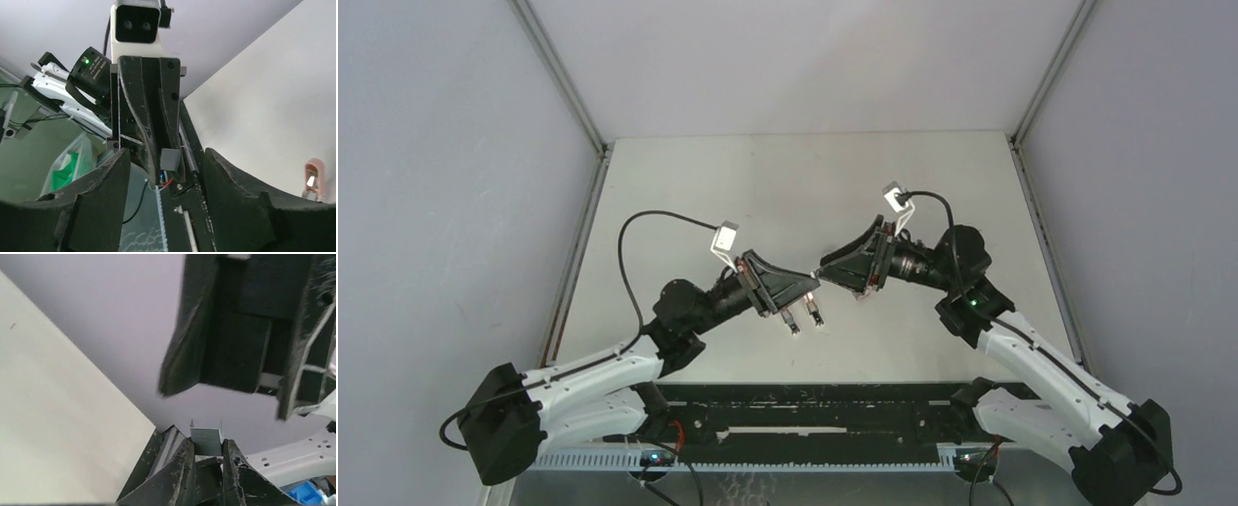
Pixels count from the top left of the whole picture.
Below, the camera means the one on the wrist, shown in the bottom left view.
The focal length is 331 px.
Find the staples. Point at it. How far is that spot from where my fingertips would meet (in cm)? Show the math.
Where the fingertips would meet: at (209, 446), depth: about 14.9 cm
Staples: at (206, 436), depth: about 13.1 cm
Ahead = object depth - fingertip depth = 13.1 - 14.9 = -1.8 cm
Right of the fingertips: about -0.1 cm
Down from the fingertips: about -0.6 cm
Distance = sqrt(ahead^2 + right^2 + down^2) = sqrt((-1.8)^2 + (-0.1)^2 + (-0.6)^2) = 1.9 cm
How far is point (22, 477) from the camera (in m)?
0.40
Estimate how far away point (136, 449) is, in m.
0.64
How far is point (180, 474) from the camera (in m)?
0.10
